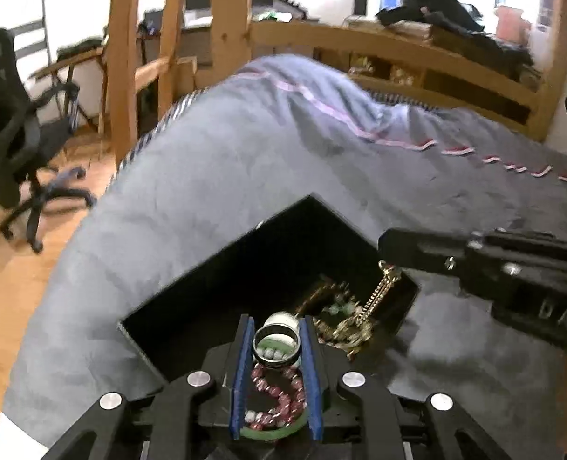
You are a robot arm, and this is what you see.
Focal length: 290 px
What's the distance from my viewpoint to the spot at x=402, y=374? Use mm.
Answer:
195mm
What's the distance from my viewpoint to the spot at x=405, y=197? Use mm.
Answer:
344mm
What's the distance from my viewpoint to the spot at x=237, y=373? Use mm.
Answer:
80mm
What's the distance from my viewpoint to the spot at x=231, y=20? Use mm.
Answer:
578mm
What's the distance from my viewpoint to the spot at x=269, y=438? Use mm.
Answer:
143mm
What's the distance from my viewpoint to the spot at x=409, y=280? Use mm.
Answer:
205mm
